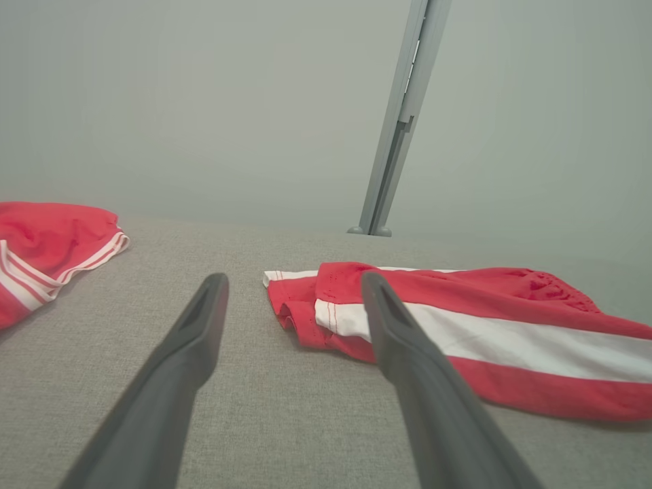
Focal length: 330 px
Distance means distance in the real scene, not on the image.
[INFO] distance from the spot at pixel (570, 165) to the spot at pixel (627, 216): 26.2 cm
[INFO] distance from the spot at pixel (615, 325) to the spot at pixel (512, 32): 66.9 cm
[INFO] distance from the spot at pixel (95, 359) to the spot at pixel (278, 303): 14.8 cm
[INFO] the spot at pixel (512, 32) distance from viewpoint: 68.1 cm
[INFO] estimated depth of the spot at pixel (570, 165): 82.5 cm
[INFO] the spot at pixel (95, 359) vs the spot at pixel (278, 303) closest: the spot at pixel (95, 359)
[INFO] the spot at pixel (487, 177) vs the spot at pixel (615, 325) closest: the spot at pixel (615, 325)
